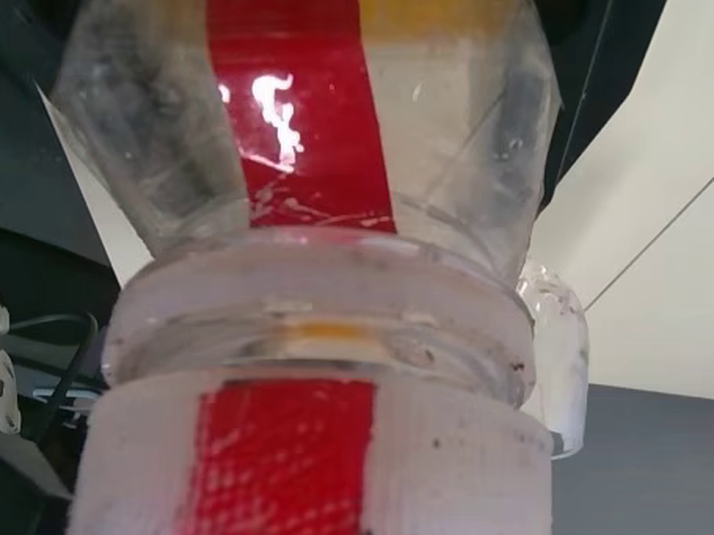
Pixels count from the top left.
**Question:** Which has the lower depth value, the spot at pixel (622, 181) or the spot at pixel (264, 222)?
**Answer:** The spot at pixel (264, 222), by the look of it.

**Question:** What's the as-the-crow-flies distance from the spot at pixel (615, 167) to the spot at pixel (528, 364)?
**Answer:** approx 12.6 in

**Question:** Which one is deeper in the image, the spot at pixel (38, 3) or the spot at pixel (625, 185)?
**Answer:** Looks like the spot at pixel (625, 185).

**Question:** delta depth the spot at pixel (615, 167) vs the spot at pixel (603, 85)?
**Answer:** by 11.2 in

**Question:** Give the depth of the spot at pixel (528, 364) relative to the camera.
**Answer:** Its depth is about 2.5 in.

